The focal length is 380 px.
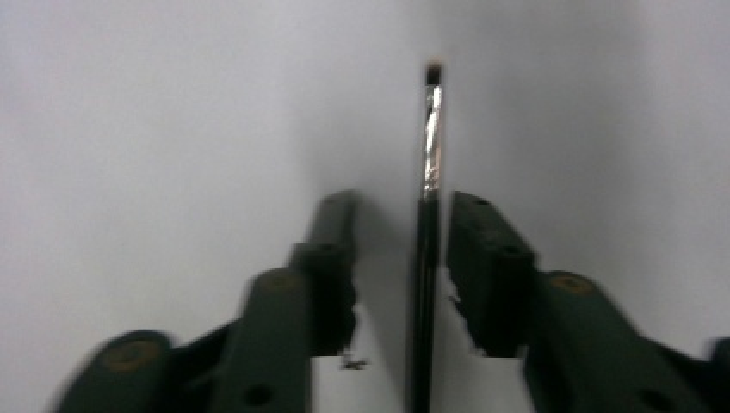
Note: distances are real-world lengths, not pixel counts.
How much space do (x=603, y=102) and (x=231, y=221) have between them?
11.0 cm

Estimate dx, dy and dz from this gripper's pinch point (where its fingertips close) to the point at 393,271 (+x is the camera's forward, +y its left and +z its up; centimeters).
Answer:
(0.0, 0.0, -1.3)

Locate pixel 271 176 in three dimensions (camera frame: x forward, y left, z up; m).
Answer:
(0.107, 0.027, 0.008)

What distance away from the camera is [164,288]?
0.114 metres

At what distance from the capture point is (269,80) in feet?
0.334

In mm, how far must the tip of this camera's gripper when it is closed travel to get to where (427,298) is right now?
24

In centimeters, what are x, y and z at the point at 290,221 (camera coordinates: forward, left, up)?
(11.0, 2.2, -0.4)

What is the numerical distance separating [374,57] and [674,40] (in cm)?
8.0

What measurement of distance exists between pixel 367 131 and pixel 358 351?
0.224ft

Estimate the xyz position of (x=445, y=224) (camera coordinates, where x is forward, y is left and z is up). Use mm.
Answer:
(110, -24, -5)

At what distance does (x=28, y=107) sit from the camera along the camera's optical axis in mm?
104

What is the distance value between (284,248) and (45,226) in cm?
7.2

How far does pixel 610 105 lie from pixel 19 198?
0.562ft

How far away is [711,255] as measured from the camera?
0.363 ft

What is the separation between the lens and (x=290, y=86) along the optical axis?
10.2 centimetres

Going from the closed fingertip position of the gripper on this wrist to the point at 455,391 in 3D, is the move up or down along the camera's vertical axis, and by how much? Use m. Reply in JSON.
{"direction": "down", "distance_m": 0.053}

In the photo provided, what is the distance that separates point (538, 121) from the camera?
0.340 feet

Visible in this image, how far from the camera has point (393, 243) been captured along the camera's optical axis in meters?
0.111

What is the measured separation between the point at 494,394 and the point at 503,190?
6.7 centimetres

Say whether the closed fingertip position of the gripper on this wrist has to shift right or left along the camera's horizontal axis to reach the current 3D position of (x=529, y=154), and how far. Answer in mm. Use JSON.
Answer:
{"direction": "right", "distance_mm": 38}

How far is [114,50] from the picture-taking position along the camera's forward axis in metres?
0.101

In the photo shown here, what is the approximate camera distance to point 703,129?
10.4cm
